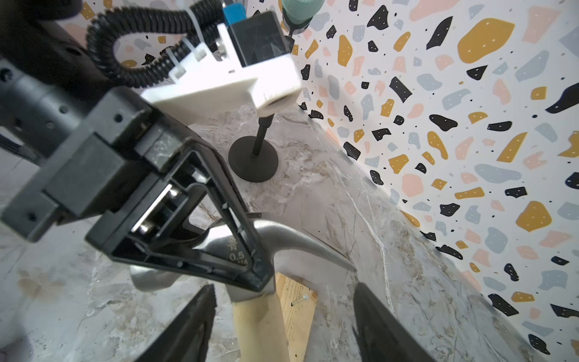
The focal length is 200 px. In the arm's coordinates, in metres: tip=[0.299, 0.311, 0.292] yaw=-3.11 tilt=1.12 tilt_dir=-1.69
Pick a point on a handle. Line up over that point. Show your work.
Handle: at (258, 317)
Where the gripper would land: (268, 306)
Error right in the image ~ -0.005 m
Error up in the image ~ -0.005 m
Image right, in the arm's axes = (cos(yaw), sin(yaw)) = (cos(-3.11), sin(-3.11)) = (-1.000, -0.032)
Image up, in the arm's axes = (-sin(yaw), cos(yaw)) = (0.032, -1.000)
Move = error right * image right + error up * image up = -0.005 * (-1.000, -0.032) + (-0.005) * (0.032, -1.000) = (0.005, 0.005) m
Goal = tip + move = (0.299, 0.311) + (0.005, 0.005) = (0.304, 0.316) m
Distance to move = sqrt(0.005**2 + 0.005**2) = 0.007 m
Lined up before the move (within 0.02 m)? 0.007 < 0.02, so yes
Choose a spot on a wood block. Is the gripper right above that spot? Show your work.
Wood block: at (298, 314)
Where the gripper would land: (268, 306)
Error right in the image ~ 0.093 m
Error up in the image ~ 0.015 m, after correcting for the viewing angle (in raw pixels, the point is below the landing spot)
Image right, in the arm's axes = (cos(yaw), sin(yaw)) = (cos(-3.11), sin(-3.11)) = (-1.000, -0.032)
Image up, in the arm's axes = (-sin(yaw), cos(yaw)) = (0.032, -1.000)
Move = error right * image right + error up * image up = 0.093 * (-1.000, -0.032) + 0.015 * (0.032, -1.000) = (-0.093, -0.018) m
Goal = tip + move = (0.299, 0.311) + (-0.093, -0.018) = (0.206, 0.293) m
Distance to move = sqrt((-0.093)**2 + (-0.018)**2) = 0.095 m
Lined up (within 0.02 m)? 0.095 >= 0.02, so no
